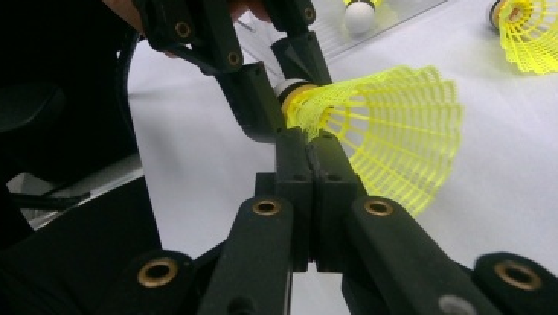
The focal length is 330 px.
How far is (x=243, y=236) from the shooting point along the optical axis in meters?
0.064

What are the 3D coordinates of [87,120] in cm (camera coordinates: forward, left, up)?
(109.1, 63.7, 12.2)

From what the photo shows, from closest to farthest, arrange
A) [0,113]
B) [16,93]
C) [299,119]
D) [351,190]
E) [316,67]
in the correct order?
[351,190] < [299,119] < [316,67] < [0,113] < [16,93]

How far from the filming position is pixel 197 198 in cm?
20.6

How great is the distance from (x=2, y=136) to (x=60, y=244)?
101 mm

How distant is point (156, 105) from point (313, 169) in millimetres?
253

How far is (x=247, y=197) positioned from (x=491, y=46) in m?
0.214

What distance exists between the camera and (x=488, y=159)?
0.581 feet

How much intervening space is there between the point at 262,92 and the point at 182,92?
7.68 inches

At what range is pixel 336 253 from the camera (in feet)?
0.266

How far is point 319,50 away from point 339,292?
110mm

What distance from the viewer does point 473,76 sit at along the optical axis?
0.745 ft

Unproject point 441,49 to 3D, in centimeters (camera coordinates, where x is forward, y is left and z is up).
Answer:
(26.0, -12.9, 8.6)

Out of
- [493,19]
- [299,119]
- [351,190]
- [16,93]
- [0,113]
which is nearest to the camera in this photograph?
[351,190]

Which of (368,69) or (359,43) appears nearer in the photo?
(368,69)

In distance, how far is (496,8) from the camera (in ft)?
0.782

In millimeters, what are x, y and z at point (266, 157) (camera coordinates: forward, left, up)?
(219, 9, 0)

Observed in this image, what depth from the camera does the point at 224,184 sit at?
0.687ft

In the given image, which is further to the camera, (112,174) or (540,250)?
(112,174)

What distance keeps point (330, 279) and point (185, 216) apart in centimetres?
9.3

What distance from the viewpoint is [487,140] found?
18.6 cm

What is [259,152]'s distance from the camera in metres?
0.224

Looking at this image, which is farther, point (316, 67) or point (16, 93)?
point (16, 93)
